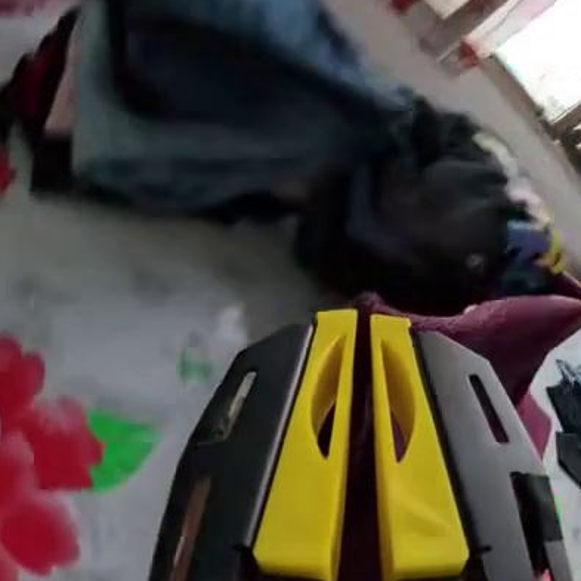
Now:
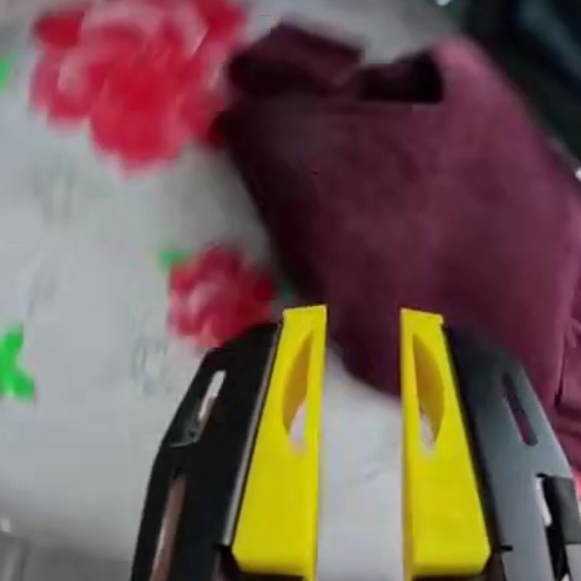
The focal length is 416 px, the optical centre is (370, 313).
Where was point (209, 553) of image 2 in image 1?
on the gripper
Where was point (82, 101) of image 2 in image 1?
out of view
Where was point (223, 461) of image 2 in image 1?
on the gripper
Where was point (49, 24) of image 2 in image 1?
out of view
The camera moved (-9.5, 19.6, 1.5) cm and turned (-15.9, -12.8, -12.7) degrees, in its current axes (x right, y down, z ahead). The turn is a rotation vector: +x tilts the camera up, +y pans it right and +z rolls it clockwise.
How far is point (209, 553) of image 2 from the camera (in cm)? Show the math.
In image 1: it moves with the camera, so can't triangulate
Estimated depth ~ 6.0 cm
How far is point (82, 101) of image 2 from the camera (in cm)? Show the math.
In image 1: out of view, so can't triangulate
Estimated depth ~ 24.2 cm
